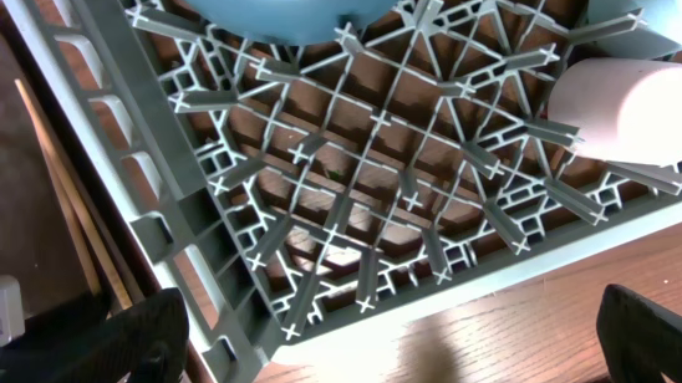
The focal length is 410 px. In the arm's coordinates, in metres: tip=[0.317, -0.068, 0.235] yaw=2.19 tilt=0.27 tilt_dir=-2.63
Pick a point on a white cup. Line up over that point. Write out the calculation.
White cup: at (640, 105)
Spot straight below the gripper: (387, 171)
Error right in the image ≈ 0.140 m
Error up in the image ≈ 0.053 m
Image right, in the arm's axes = (cos(yaw), sin(yaw)) = (cos(2.19), sin(2.19)) = (-0.580, 0.814)
Image up, in the arm's axes = (-sin(yaw), cos(yaw)) = (-0.814, -0.580)
Move = error right · image right + error up · image up = 0.140 · (-0.580, 0.814) + 0.053 · (-0.814, -0.580) = (-0.124, 0.083) m
Goal = tip + move = (0.317, -0.068) + (-0.124, 0.083) = (0.193, 0.015) m
Length of the move = √((-0.124)² + 0.083²) = 0.149 m
Lined up already (within 0.02 m)? 0.149 ≥ 0.02, so no
